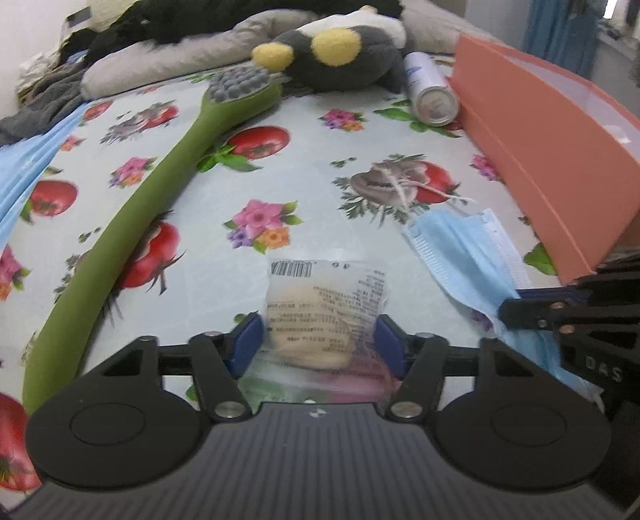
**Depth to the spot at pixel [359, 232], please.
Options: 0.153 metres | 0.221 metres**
0.221 metres

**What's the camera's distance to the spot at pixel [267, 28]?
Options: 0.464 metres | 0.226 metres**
0.464 metres

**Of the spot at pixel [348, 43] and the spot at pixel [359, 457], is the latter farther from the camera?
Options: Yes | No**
No

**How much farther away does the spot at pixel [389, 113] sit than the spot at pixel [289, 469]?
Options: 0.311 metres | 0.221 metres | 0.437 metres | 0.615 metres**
0.311 metres

